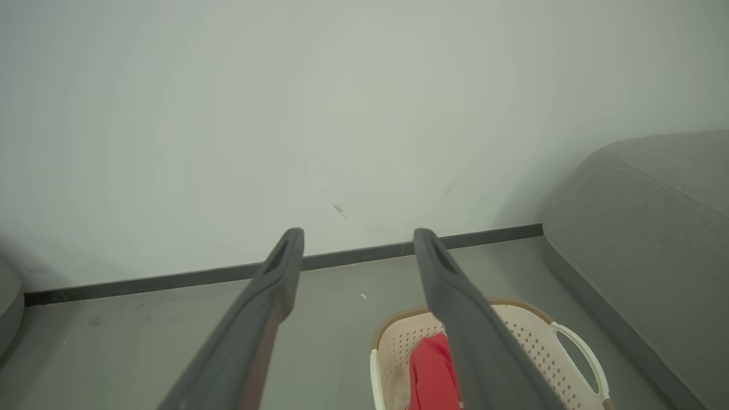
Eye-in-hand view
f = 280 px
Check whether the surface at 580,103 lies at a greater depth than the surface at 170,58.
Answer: yep
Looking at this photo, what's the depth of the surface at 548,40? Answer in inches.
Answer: 19.0 inches
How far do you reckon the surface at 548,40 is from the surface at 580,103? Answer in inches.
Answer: 6.6 inches
